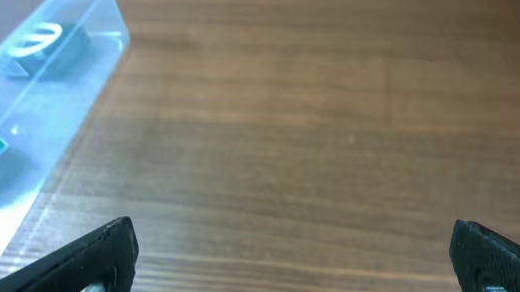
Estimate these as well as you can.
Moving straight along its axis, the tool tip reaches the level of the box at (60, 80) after 17.9 centimetres.
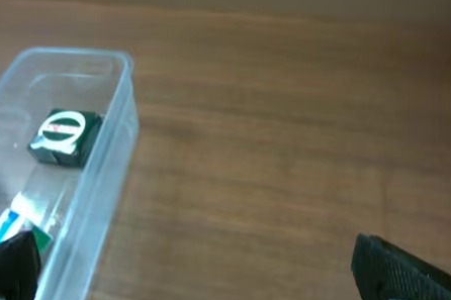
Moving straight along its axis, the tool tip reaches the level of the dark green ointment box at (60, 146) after 24.8 centimetres.
